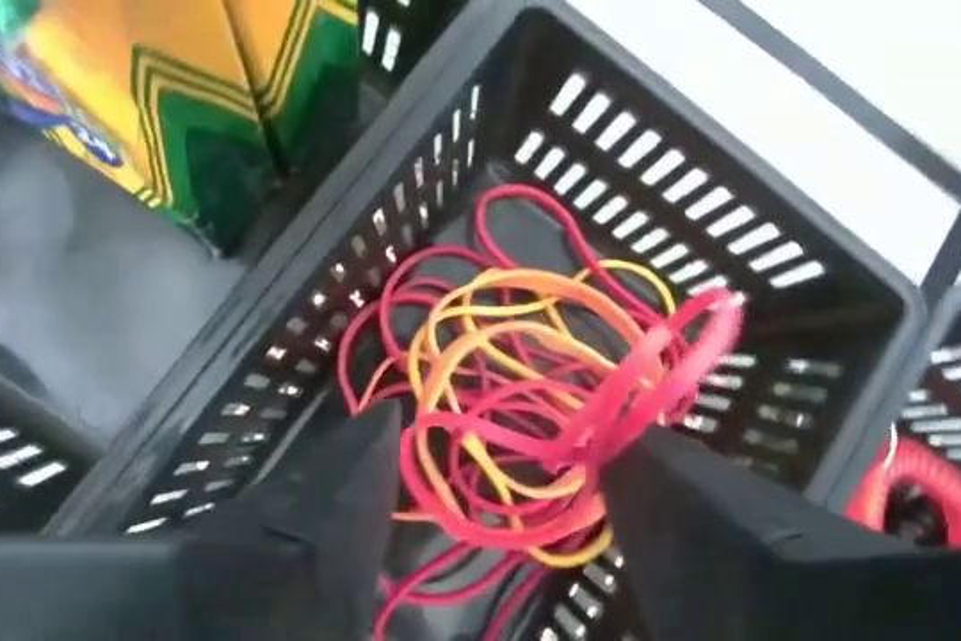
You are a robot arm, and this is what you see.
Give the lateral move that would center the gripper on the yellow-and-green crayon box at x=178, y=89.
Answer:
5.4 cm to the left
